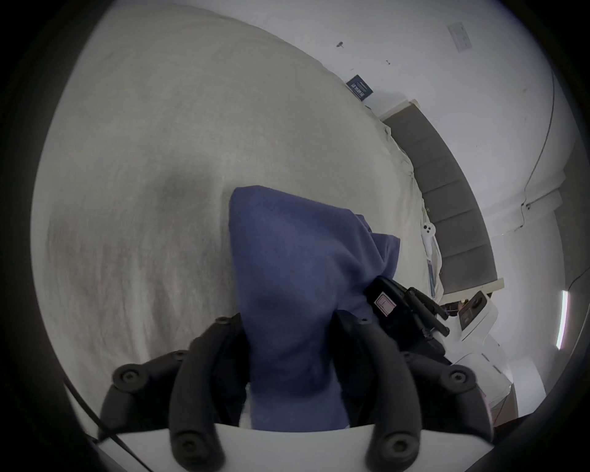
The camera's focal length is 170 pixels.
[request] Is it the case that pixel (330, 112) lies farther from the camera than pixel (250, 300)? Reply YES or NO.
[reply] YES.
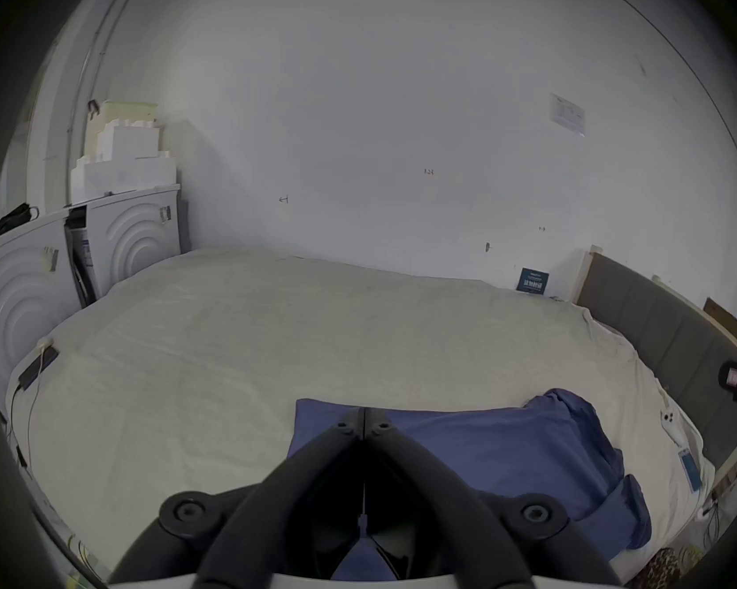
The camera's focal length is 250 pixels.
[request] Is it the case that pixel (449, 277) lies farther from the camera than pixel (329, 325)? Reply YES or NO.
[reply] YES.
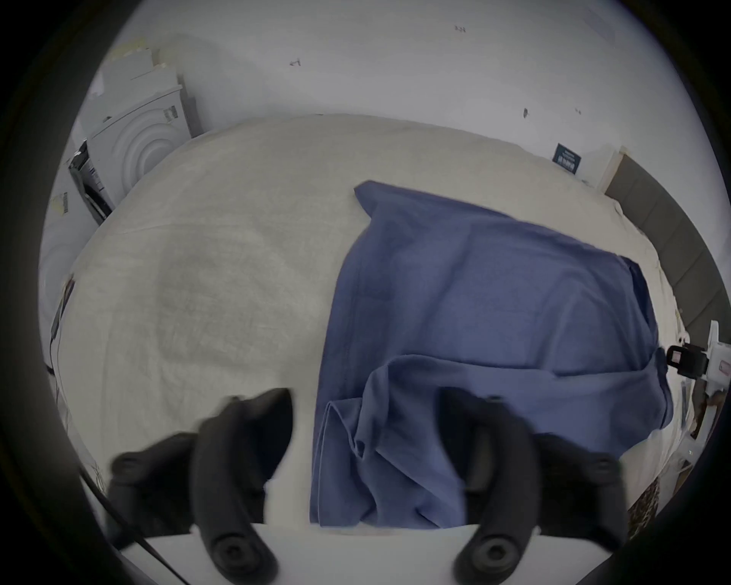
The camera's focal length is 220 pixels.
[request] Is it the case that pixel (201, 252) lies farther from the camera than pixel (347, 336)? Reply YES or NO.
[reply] YES.
